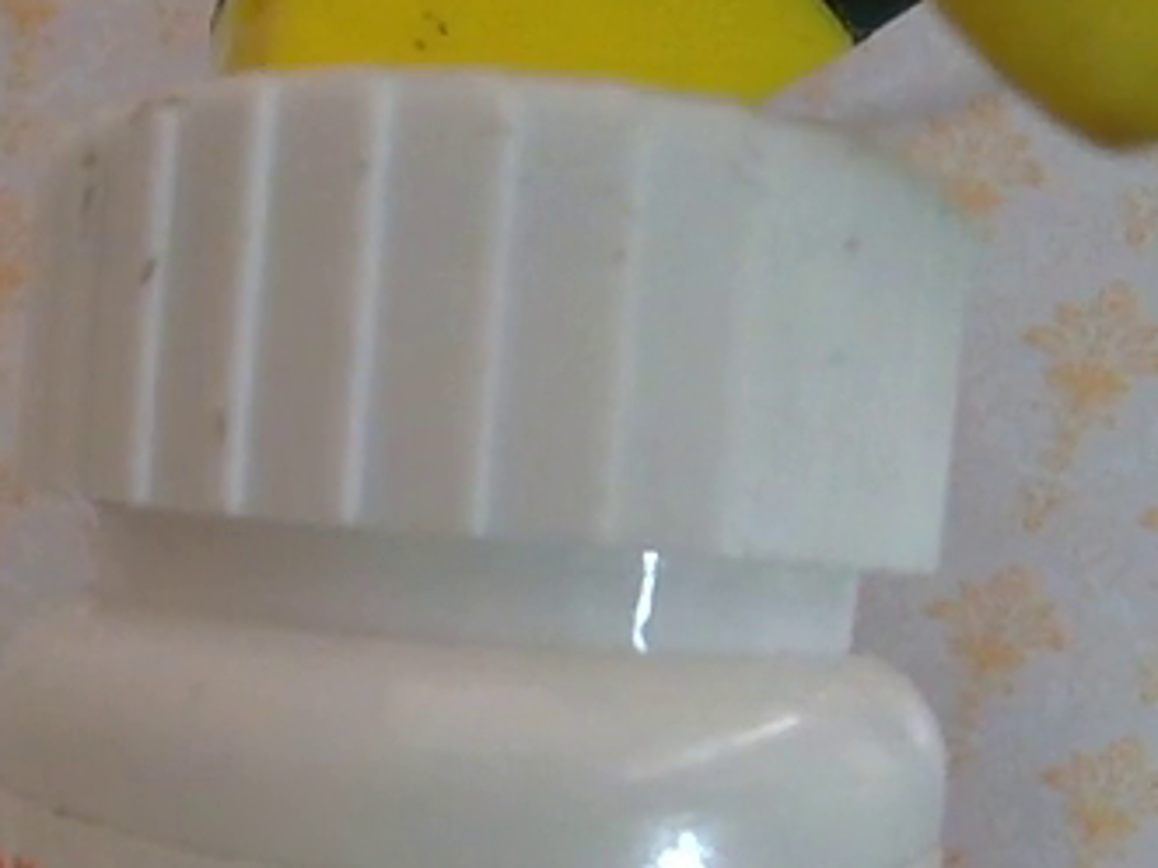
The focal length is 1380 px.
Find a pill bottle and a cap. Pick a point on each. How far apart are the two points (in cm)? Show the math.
Pill bottle: pixel (463, 813), depth ≈ 5.4 cm
Cap: pixel (372, 299), depth ≈ 5.5 cm
Gap in the image plane ≈ 2.1 cm
Depth gap = 5.5 - 5.4 = 0.1 cm
Total distance = √(gap in the image plane² + depth gap²) = √(2.1² + 0.1²) = 2.1 cm
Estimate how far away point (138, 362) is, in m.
0.060
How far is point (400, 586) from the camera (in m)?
0.057
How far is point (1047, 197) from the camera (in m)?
0.556
